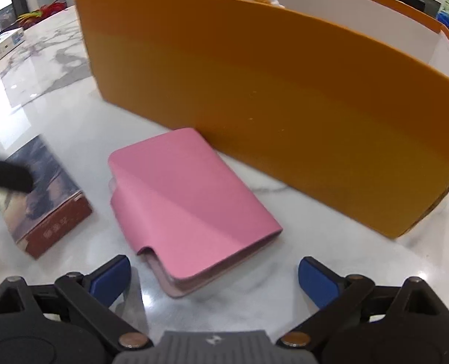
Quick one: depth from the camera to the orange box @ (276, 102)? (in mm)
The orange box @ (276, 102) sits about 140 mm away.
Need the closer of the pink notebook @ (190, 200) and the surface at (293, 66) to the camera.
Pretty sure it's the surface at (293, 66).
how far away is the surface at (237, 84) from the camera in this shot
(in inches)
Roughly 5.7 in from the viewpoint.
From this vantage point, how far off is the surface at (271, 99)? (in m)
I'd say 0.140 m.
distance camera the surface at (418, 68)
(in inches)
About 3.3 in.
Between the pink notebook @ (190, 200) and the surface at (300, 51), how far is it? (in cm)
Just about 9.7 cm.
